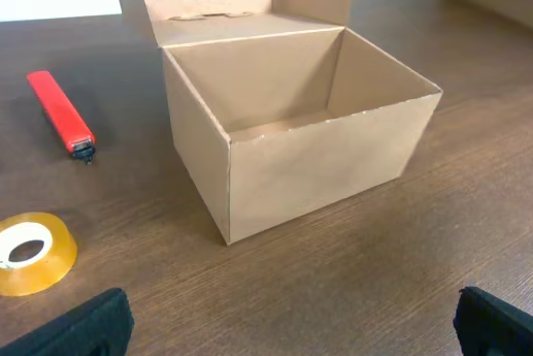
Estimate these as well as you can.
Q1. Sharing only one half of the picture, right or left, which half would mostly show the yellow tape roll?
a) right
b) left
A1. b) left

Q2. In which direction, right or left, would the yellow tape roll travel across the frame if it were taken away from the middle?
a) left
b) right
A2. a) left

